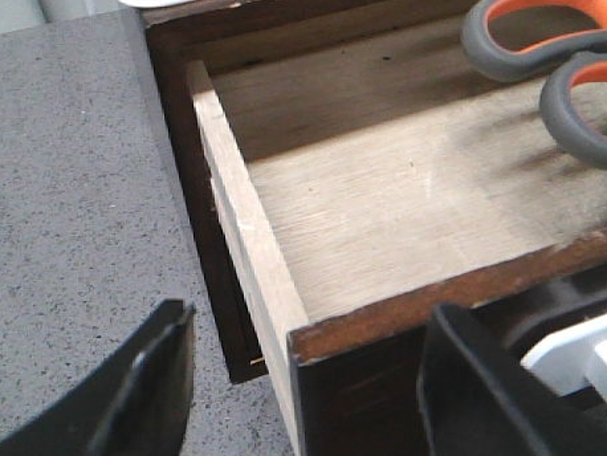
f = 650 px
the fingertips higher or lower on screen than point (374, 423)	higher
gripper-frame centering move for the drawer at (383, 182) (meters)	right by 0.035; down by 0.036
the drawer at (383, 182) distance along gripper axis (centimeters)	16.5
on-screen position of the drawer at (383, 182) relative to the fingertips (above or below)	above
